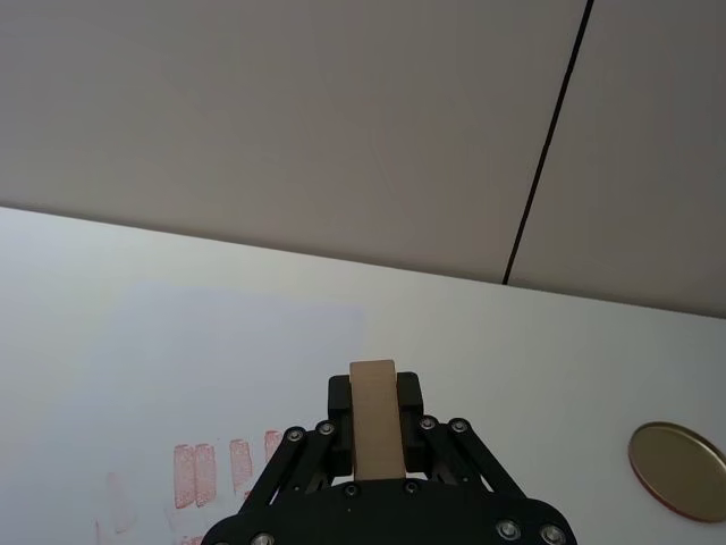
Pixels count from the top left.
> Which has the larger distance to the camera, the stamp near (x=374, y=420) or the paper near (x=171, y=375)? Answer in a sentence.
The more distant is the paper.
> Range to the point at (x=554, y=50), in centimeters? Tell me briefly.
Maybe 30.1 centimeters.
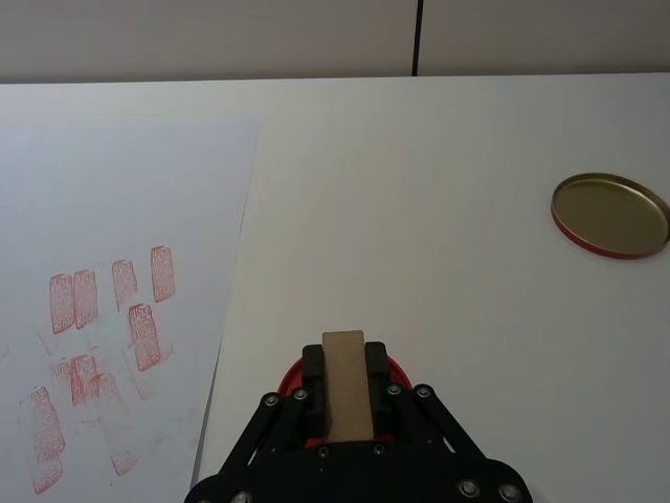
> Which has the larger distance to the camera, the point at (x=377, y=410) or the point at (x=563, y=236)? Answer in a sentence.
The more distant is the point at (x=563, y=236).
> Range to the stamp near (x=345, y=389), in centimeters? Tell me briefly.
Maybe 16.0 centimeters.
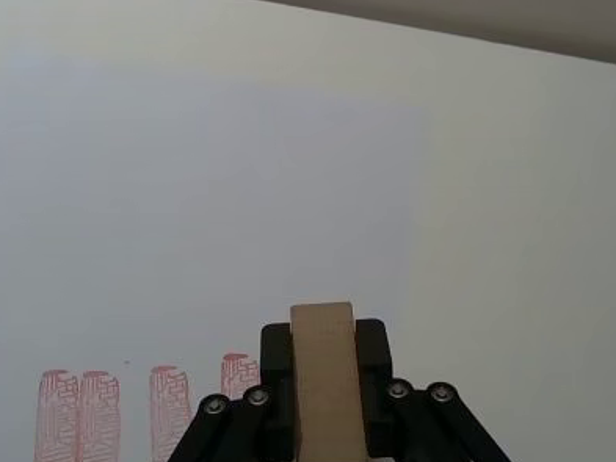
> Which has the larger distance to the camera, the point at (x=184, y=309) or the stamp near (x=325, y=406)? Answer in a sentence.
The more distant is the point at (x=184, y=309).
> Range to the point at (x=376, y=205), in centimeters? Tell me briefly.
Maybe 25.6 centimeters.
